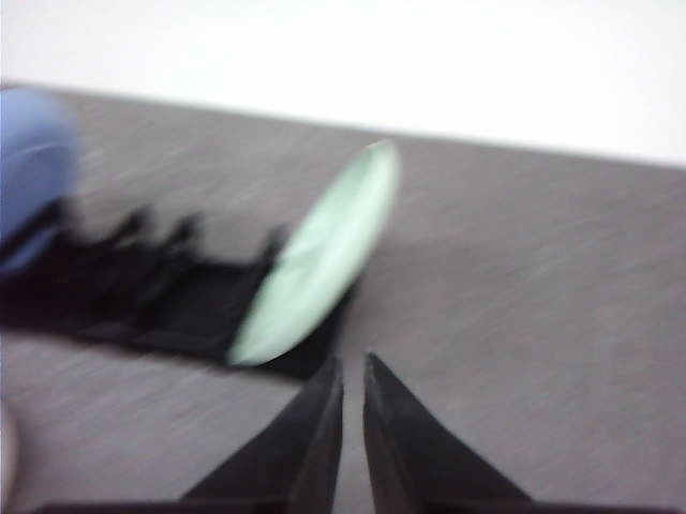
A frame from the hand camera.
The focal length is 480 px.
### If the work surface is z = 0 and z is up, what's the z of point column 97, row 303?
~2.9 cm.

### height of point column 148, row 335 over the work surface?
~1.9 cm.

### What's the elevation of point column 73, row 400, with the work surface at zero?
~0.0 cm.

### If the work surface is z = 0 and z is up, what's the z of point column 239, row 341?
~2.4 cm.

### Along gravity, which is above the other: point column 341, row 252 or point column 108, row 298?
Point column 341, row 252.

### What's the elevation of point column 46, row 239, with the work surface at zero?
~3.9 cm.

